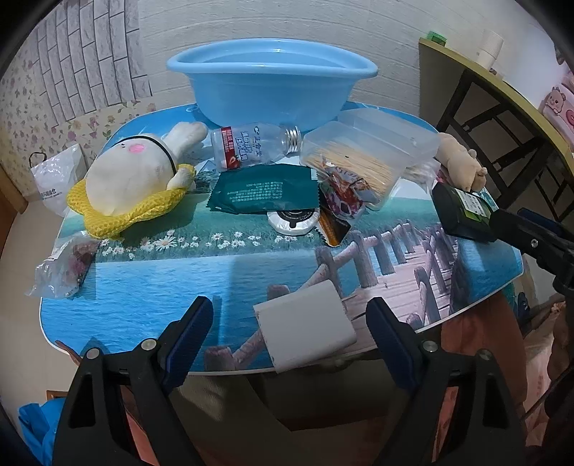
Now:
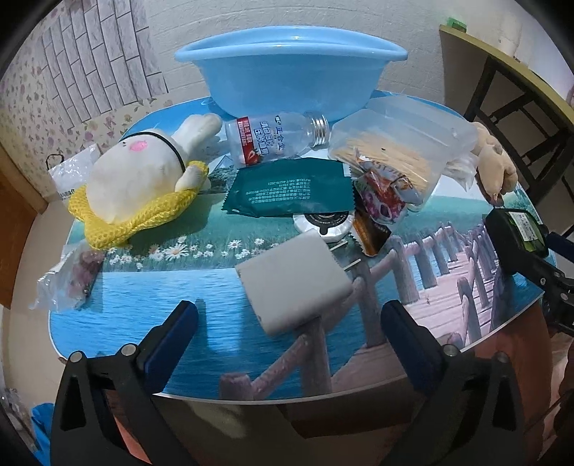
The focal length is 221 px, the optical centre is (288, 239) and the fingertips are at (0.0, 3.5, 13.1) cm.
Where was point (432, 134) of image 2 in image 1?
[394, 143]
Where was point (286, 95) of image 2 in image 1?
[264, 107]
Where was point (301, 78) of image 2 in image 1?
[278, 94]
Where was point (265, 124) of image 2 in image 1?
[245, 133]
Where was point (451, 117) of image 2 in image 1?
[415, 128]
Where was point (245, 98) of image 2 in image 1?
[228, 108]
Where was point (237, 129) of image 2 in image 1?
[221, 138]
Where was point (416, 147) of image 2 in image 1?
[378, 155]
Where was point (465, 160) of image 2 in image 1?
[425, 166]
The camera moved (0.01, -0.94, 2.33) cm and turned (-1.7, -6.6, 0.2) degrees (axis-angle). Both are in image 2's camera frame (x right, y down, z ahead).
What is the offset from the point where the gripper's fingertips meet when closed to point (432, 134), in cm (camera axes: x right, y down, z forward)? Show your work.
Same point in image 1: (394, 143)
Lens distortion: too large to triangulate
Estimated depth ≈ 14.3 cm
Right of the camera ≈ 12.3 cm
Down from the camera ≈ -9.0 cm
Offset = (right, down, depth) − fingertips = (12.3, -9.0, 14.3) − (0.0, 3.5, 13.1) = (12.3, -12.5, 1.2) cm
Between the fingers? no
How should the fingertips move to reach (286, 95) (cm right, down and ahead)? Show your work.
Same point in image 1: (264, 107)
Lens distortion: too large to triangulate
Estimated depth ≈ 15.4 cm
Right of the camera ≈ -0.2 cm
Down from the camera ≈ -11.8 cm
Offset = (right, down, depth) − fingertips = (-0.2, -11.8, 15.4) − (0.0, 3.5, 13.1) = (-0.2, -15.3, 2.3) cm
Between the fingers? no
